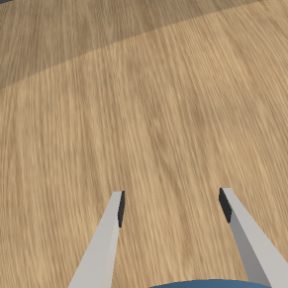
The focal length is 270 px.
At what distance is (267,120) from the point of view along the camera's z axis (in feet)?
0.811

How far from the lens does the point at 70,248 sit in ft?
0.680

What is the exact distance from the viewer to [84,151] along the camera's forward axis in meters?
0.237

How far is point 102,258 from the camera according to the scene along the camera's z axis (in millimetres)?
103

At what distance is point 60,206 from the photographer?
0.219 metres

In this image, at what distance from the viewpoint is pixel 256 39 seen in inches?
11.21
